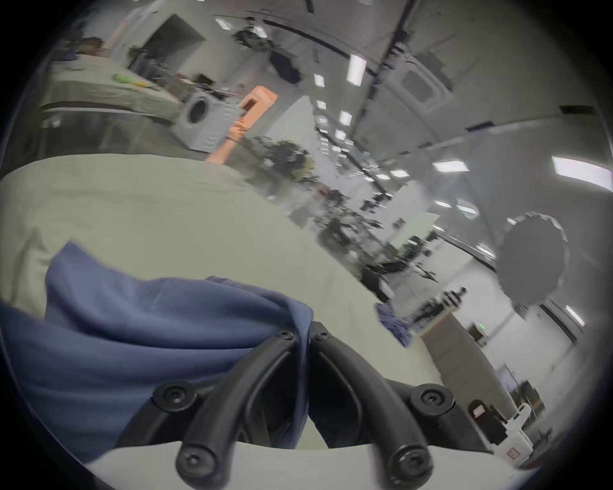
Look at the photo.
Operator: What's the z-distance of the point at column 387, row 249 from the camera?
A: 90.6 in
B: 33.8 in
C: 55.4 in
D: 148.3 in
Robot: D
Operator: How big is the depth gap between the point at column 320, row 232 and the point at column 318, row 270?
A: 123.6 in
B: 205.0 in
Robot: A
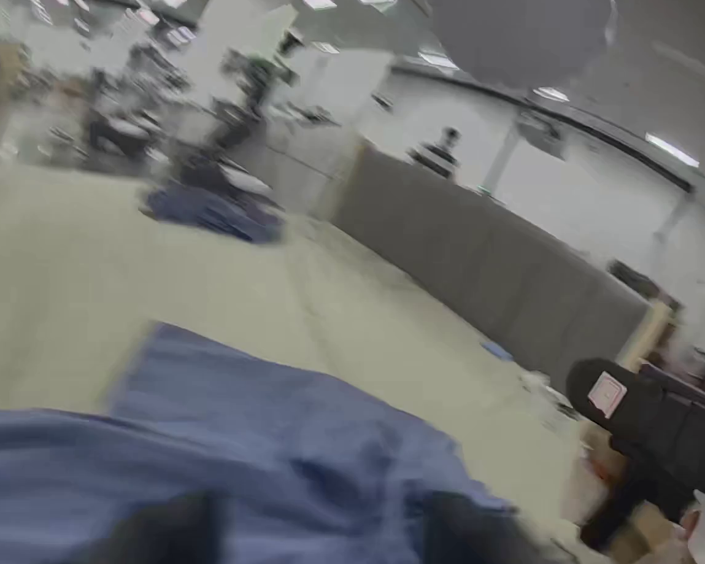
Operator: What's the z-distance of the point at column 211, row 460 from the camera?
A: 8.4 in
B: 5.1 in
Robot: A
Operator: How big is the depth gap between the point at column 53, row 378 and the point at column 116, row 478?
A: 1.0 in
B: 1.6 in
C: 2.5 in
Robot: B
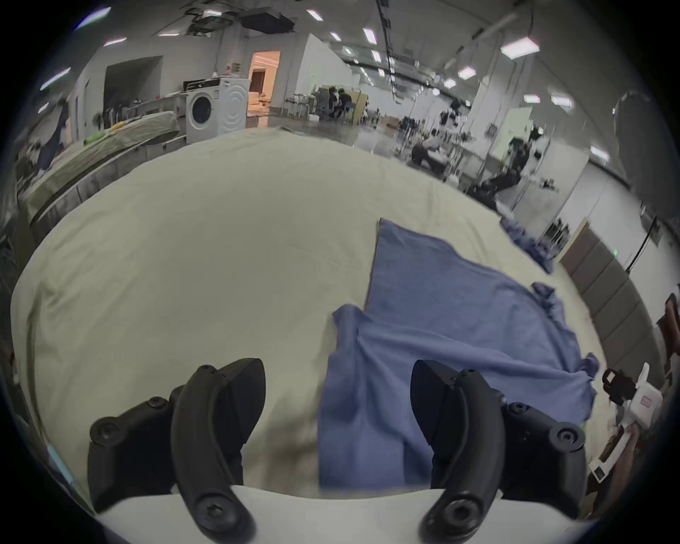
Operator: What's the z-distance of the point at column 239, row 336 from the camera?
A: 22.7 in
B: 2.9 in
C: 5.8 in
D: 11.4 in
Robot: C
Operator: How big is the depth gap between the point at column 441, row 174 and the point at column 280, row 196?
A: 196.7 in
B: 328.6 in
C: 117.8 in
D: 548.9 in
Robot: C
